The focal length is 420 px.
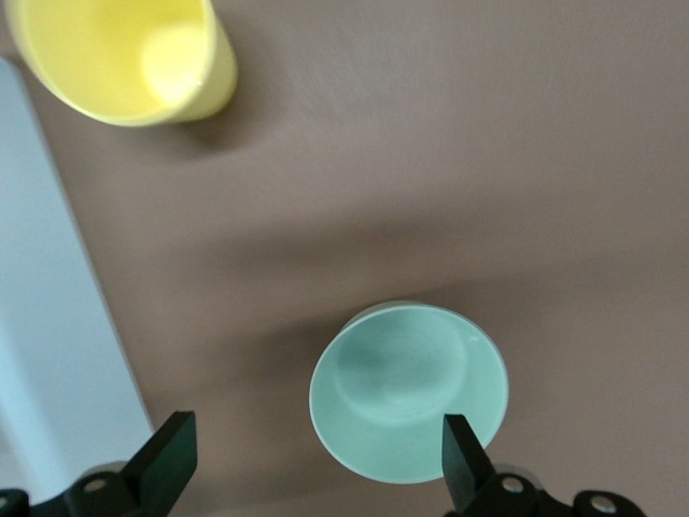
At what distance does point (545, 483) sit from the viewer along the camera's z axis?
32.5cm

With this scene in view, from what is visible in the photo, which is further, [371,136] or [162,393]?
[162,393]

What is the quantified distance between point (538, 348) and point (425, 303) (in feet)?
0.296

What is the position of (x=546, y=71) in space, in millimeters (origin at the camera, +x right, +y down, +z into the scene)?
(120, -116, 251)

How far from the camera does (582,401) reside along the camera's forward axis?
30.8 centimetres

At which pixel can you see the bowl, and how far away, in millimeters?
(409, 391), 303 millimeters

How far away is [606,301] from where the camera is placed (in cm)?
28.9

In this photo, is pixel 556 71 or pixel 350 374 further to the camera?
pixel 350 374

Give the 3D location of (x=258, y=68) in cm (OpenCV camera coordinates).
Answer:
(-5.3, -11.6, 24.7)

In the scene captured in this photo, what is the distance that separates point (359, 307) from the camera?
0.938ft

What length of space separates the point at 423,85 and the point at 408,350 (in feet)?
0.572

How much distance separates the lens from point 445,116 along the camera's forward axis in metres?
0.256

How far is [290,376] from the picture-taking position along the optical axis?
29.7cm

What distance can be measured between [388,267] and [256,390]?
0.425ft

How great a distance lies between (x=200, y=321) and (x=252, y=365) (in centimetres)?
4.7

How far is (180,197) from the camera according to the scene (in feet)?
0.868

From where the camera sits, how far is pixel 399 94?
253 mm

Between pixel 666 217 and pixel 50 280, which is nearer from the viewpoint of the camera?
pixel 50 280
